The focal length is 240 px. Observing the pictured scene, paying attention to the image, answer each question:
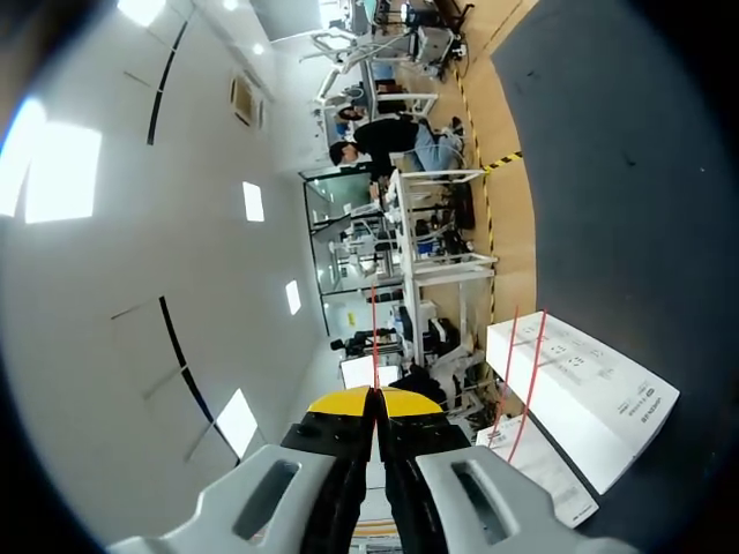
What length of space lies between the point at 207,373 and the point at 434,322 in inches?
114.58

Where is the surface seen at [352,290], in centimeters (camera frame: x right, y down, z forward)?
(-57.5, 19.3, 606.1)

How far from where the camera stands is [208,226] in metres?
2.121

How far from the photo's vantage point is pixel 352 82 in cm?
342.8

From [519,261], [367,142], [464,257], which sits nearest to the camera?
[519,261]

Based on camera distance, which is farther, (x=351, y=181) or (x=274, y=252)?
(x=351, y=181)

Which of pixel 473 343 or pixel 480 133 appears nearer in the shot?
pixel 480 133

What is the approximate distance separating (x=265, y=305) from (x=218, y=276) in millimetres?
1189

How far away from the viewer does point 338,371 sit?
4.605m

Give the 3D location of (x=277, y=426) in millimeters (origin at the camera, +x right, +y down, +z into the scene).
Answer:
(-1427, 2094, 2887)

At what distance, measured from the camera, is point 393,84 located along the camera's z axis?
3486 mm

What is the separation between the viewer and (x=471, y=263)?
1.751 meters

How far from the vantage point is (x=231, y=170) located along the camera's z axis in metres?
2.548

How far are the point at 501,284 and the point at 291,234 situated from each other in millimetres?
4452

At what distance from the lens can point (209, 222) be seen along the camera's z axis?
2.139 meters

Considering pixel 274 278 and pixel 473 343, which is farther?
pixel 274 278

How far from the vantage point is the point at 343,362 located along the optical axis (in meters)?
2.351

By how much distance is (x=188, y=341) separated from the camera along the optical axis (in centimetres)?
164.6

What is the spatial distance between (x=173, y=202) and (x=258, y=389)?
2.423m

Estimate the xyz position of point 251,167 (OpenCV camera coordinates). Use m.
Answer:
(-1.939, -1.783, 3.130)

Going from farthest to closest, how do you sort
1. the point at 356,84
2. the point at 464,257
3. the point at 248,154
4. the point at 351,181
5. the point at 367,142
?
the point at 351,181, the point at 356,84, the point at 248,154, the point at 464,257, the point at 367,142

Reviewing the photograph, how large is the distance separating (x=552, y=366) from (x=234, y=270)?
10.281 feet

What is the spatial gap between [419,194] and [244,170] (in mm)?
2634
